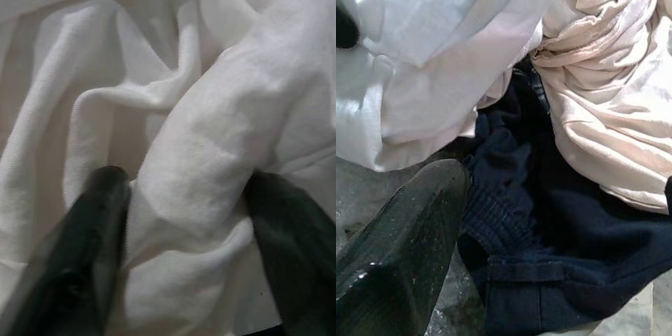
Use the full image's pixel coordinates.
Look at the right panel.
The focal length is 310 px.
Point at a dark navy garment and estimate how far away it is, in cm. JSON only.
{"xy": [559, 243], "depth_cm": 21.4}
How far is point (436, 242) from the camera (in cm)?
7.3
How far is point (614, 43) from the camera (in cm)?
21.1
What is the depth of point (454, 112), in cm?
18.4
